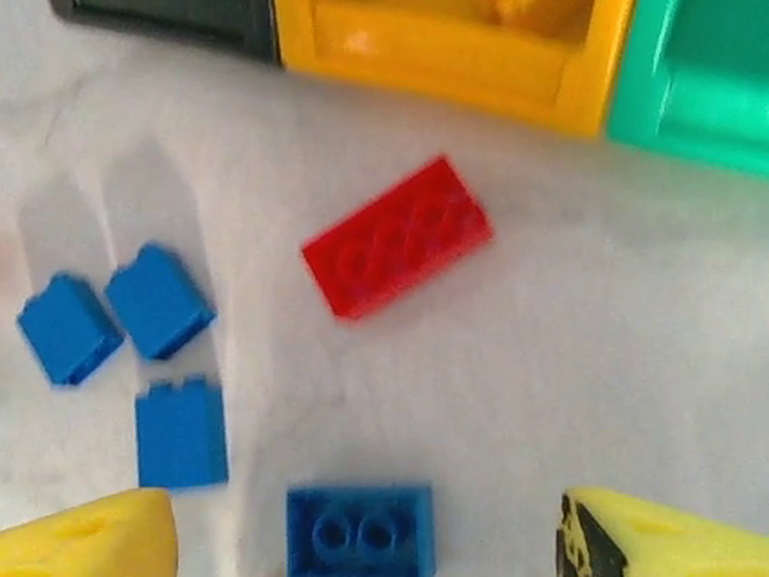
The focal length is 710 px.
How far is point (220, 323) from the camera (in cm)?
29.2
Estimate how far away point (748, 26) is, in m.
0.246
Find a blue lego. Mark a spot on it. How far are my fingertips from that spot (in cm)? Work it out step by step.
Where the fingertips would meet: pixel (365, 525), depth ≈ 9.3 cm
Blue lego: pixel (362, 534), depth ≈ 23.6 cm
Ahead = object depth - fingertip depth = 23.6 - 9.3 = 14.3 cm
Right of the fingertips ≈ 0.2 cm
Down from the fingertips ≈ 5.7 cm
Straight-line distance = √(ahead² + right² + down²) = √(14.3² + 0.2² + 5.7²) = 15.4 cm
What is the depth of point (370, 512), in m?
0.239
